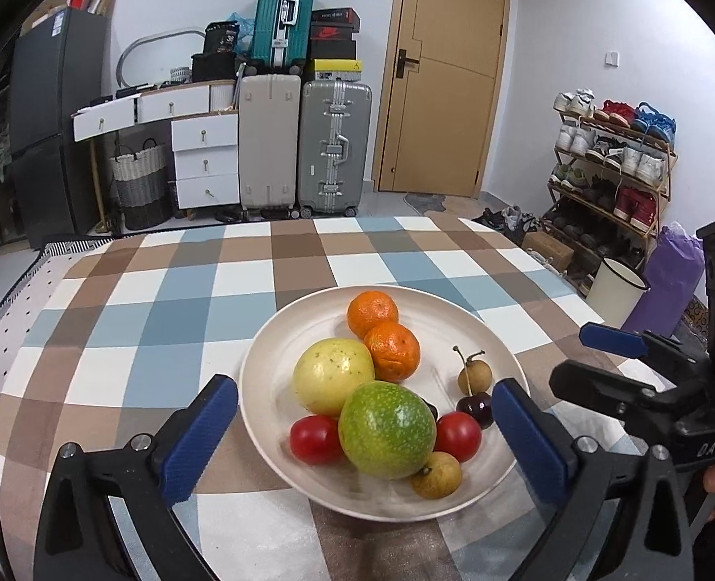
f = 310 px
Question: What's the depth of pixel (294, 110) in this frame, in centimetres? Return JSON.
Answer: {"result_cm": 125.6}

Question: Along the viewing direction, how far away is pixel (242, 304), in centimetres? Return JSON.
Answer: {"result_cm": 27.6}

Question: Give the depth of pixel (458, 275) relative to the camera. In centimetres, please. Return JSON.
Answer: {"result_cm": 35.9}

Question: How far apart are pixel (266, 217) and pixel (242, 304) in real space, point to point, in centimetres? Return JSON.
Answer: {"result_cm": 137.9}

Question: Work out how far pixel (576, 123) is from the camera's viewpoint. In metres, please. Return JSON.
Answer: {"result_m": 1.093}

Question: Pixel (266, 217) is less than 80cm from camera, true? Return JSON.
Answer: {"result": false}

